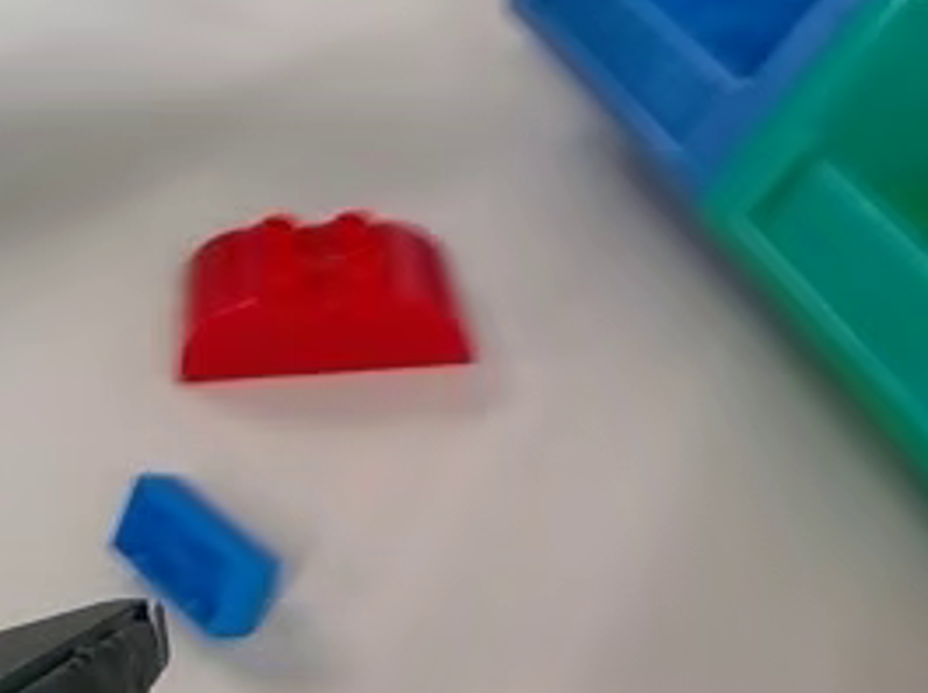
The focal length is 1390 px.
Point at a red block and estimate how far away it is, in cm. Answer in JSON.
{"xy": [344, 295], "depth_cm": 28.8}
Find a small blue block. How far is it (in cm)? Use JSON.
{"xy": [183, 544], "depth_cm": 23.6}
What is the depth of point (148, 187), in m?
0.35
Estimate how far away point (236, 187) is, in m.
0.35
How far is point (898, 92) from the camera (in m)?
0.29
